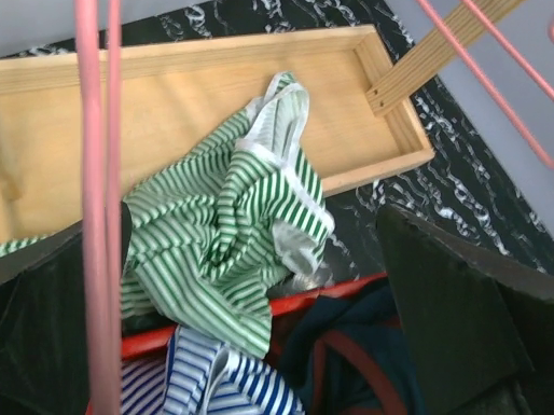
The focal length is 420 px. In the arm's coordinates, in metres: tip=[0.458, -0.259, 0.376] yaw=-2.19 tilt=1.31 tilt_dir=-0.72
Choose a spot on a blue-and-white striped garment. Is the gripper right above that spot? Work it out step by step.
Blue-and-white striped garment: pixel (207, 377)
Spot straight below the gripper: (148, 299)
Offset right in the image ≈ 0.056 m
Offset up in the image ≈ -0.066 m
Image right, in the arm's axes = (cos(yaw), sin(yaw)) = (cos(-2.19), sin(-2.19)) = (-0.580, -0.814)
Image up, in the arm's axes = (-sin(yaw), cos(yaw)) = (0.814, -0.580)
Move = offset right · image right + offset up · image up = 0.056 · (-0.580, -0.814) + (-0.066) · (0.814, -0.580) = (-0.086, -0.007) m
Goal = tip + move = (0.458, -0.259) + (-0.086, -0.007) = (0.372, -0.266) m
Length of the move = √((-0.086)² + (-0.007)²) = 0.086 m
Lined up (within 0.02 m)? 0.086 ≥ 0.02, so no
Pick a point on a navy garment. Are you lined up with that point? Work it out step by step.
Navy garment: pixel (345, 360)
Spot straight below the gripper: (148, 299)
Offset right in the image ≈ 0.182 m
Offset up in the image ≈ -0.052 m
Image right, in the arm's axes = (cos(yaw), sin(yaw)) = (cos(-2.19), sin(-2.19)) = (-0.580, -0.814)
Image up, in the arm's axes = (-sin(yaw), cos(yaw)) = (0.814, -0.580)
Move = offset right · image right + offset up · image up = 0.182 · (-0.580, -0.814) + (-0.052) · (0.814, -0.580) = (-0.148, -0.118) m
Goal = tip + move = (0.458, -0.259) + (-0.148, -0.118) = (0.310, -0.377) m
Length of the move = √((-0.148)² + (-0.118)²) = 0.189 m
Lined up (within 0.02 m)? 0.189 ≥ 0.02, so no
